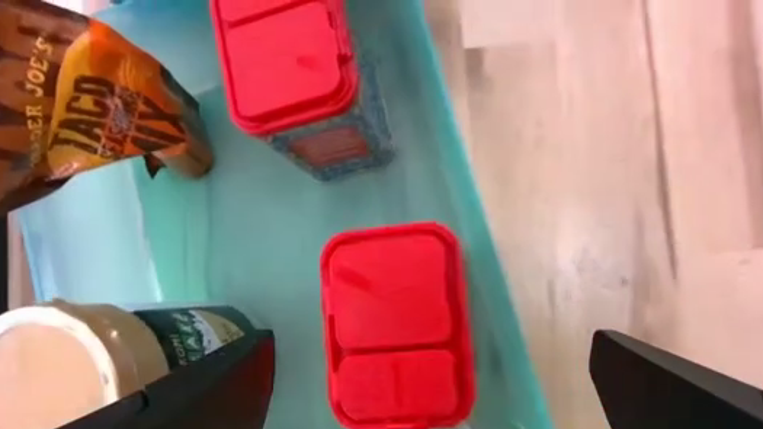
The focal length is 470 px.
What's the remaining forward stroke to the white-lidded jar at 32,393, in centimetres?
approximately 1.7 centimeters
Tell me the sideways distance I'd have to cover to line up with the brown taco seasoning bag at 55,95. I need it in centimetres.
left: 15.0 centimeters
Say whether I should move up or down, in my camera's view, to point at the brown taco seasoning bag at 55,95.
up
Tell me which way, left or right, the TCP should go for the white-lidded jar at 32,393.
left
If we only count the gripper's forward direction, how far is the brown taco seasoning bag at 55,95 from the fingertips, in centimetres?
approximately 10.8 centimeters
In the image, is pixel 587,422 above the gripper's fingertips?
no
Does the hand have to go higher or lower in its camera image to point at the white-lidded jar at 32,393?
down
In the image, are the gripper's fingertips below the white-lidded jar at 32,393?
no
